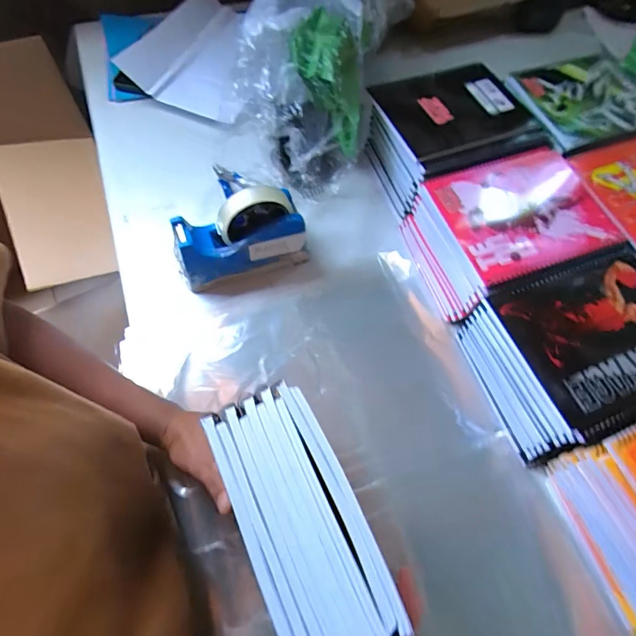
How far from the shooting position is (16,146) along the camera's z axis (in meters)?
0.703

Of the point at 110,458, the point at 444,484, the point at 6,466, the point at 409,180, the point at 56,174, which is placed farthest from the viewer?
the point at 56,174

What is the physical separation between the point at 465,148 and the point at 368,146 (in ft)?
0.533

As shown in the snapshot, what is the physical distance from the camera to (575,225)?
0.457 meters

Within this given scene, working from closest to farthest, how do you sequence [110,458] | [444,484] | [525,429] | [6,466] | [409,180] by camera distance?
[6,466] → [110,458] → [525,429] → [444,484] → [409,180]

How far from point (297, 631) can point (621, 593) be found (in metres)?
0.356

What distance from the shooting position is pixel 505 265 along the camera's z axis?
0.431 meters

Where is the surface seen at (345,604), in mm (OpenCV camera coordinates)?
(15, 154, 224)

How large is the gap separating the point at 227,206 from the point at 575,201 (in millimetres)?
410

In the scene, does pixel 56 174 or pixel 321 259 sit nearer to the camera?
pixel 321 259

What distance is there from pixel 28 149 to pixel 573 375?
895 mm

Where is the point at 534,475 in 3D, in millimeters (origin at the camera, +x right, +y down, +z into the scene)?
(235, 170, 442)

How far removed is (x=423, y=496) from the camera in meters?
0.488

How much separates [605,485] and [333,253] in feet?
1.269

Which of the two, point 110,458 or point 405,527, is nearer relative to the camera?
point 110,458

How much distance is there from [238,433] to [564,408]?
30.2 cm

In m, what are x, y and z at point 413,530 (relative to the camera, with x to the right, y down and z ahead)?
(0.114, 0.251, 0.490)

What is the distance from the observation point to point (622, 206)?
0.483 m

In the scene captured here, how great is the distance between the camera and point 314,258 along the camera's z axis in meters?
0.543

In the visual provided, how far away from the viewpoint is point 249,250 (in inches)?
19.23

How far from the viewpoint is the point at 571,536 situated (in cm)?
42.1

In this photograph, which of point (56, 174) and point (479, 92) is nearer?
point (479, 92)

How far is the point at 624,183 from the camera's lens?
0.496 m
